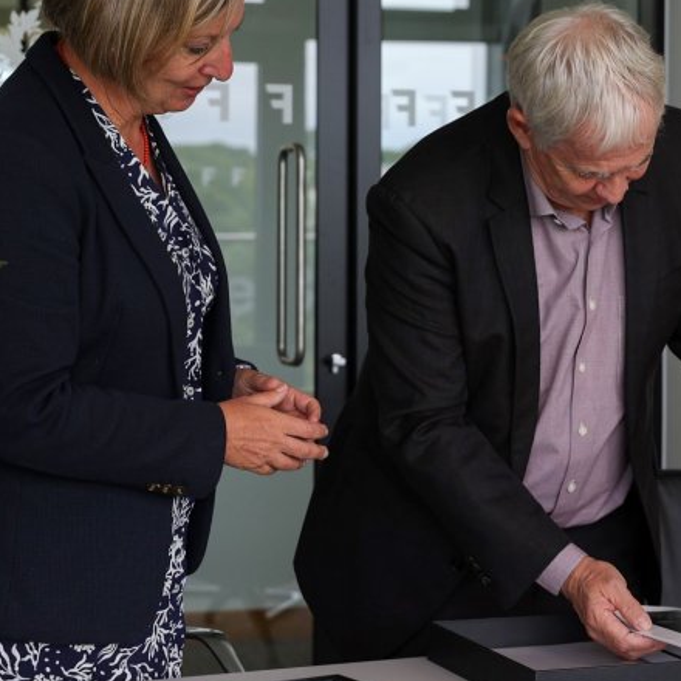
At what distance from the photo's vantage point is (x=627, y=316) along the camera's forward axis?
8.44 ft

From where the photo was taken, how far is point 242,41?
4143mm

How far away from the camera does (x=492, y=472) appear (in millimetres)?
2410

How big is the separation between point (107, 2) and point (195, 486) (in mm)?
595

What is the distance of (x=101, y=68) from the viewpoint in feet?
7.23

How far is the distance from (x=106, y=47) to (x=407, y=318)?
606mm

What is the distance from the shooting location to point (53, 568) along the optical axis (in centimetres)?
215

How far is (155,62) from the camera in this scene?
2.20 m

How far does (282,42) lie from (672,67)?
0.96m

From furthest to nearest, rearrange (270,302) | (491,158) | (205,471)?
1. (270,302)
2. (491,158)
3. (205,471)

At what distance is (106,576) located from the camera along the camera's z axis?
7.14ft

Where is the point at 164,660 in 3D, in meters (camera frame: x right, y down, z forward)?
(-0.22, 0.41, 2.31)

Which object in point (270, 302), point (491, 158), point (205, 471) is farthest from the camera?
point (270, 302)

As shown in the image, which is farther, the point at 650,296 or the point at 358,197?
the point at 358,197

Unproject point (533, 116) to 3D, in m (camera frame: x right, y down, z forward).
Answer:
(0.26, -0.30, 2.37)

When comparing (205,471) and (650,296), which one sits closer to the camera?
(205,471)

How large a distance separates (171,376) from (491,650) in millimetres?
513

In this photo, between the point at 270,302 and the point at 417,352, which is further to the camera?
the point at 270,302

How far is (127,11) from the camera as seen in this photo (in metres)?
2.15

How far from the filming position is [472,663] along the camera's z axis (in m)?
2.21

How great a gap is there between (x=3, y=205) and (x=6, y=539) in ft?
1.31

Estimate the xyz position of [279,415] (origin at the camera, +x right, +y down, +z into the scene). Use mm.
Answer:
(-75, 91, 2200)

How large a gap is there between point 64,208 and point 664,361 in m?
2.55
